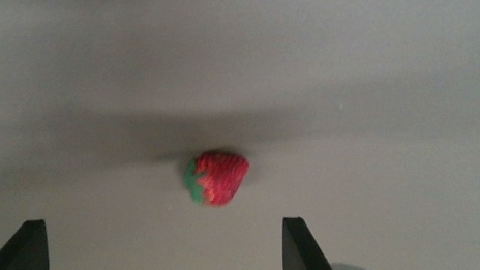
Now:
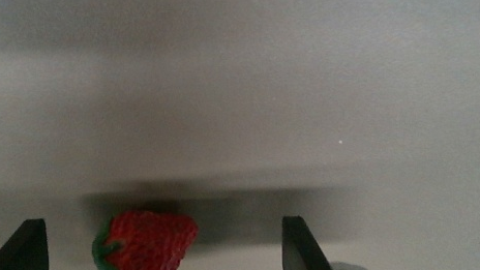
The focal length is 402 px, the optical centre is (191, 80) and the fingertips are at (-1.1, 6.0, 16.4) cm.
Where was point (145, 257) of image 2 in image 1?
[218, 182]
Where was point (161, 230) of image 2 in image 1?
[227, 165]
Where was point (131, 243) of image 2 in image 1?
[211, 176]
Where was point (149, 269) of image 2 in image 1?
[221, 189]
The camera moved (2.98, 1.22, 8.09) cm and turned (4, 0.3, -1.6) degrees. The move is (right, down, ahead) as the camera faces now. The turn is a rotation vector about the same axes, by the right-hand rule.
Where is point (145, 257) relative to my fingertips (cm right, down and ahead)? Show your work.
In image 1: (218, 182)
Lens distortion: small
Corrected for the turn = (218, 182) rotated by (-4, -0.3, 1.6) degrees = (213, 213)
Shift in x = 213 - 145 = 68 px
Pixels from centre = 213 - 191 = 22 px
Depth = (focal length · move right - pixels from centre · move ahead) / shift = (402 · 2.98 - 22 · 8.09) / 68 = (1197.96 - 177.98) / 68 = 1019.98 / 68 = 15.0 cm
Right of the camera = (x - centre x) · depth / focal length = (145 - 191) · 15.0 / 402 = -1.7 cm
Down from the camera = (y - centre y) · depth / focal length = (257 - 80) · 15.0 / 402 = 6.6 cm
Offset = (right, down, depth) - fingertips = (-1.7, 6.6, 15.0) - (-1.1, 6.0, 16.4) = (-0.6, 0.6, -1.4) cm
Would closing now pinch that exact spot? yes
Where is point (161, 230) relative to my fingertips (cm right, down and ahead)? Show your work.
In image 1: (227, 165)
Lens distortion: small
Corrected for the turn = (227, 165) rotated by (-4, -0.3, 1.6) degrees = (223, 196)
Shift in x = 223 - 161 = 62 px
Pixels from centre = 223 - 191 = 32 px
Depth = (focal length · move right - pixels from centre · move ahead) / shift = (402 · 2.98 - 32 · 8.09) / 62 = (1197.96 - 258.88) / 62 = 939.08 / 62 = 15.1 cm
Right of the camera = (x - centre x) · depth / focal length = (161 - 191) · 15.1 / 402 = -1.1 cm
Down from the camera = (y - centre y) · depth / focal length = (230 - 80) · 15.1 / 402 = 5.6 cm
Offset = (right, down, depth) - fingertips = (-1.1, 5.6, 15.1) - (-1.1, 6.0, 16.4) = (0.0, -0.4, -1.3) cm
Would closing now pinch that exact spot? yes
